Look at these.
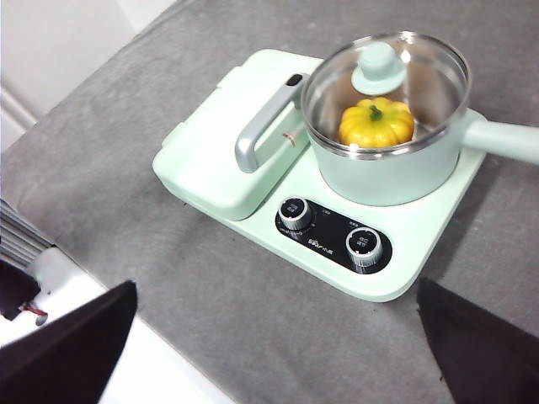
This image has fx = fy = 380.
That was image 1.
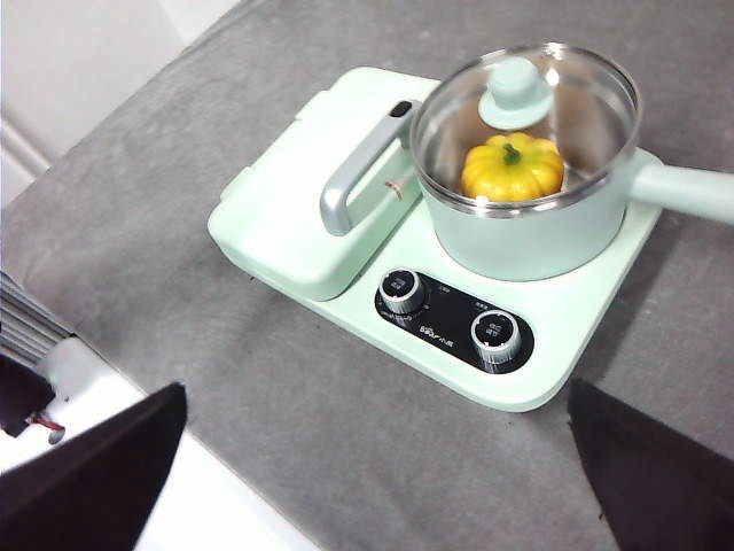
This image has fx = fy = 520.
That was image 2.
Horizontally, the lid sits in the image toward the right.
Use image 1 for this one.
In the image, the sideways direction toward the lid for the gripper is right.
